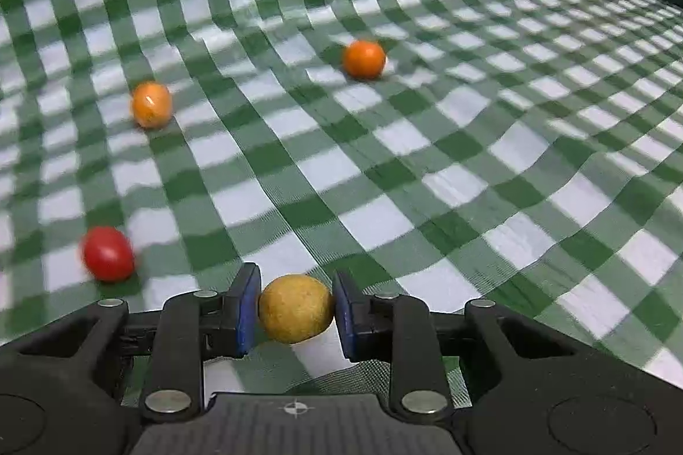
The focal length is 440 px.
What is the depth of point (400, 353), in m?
0.073
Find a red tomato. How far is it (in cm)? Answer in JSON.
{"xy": [105, 249], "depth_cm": 21.7}
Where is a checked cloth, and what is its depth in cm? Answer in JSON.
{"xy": [554, 147], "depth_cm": 25.7}
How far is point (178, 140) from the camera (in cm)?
32.4
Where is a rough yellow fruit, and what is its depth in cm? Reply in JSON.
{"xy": [295, 304], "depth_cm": 12.6}
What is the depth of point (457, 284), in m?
0.198
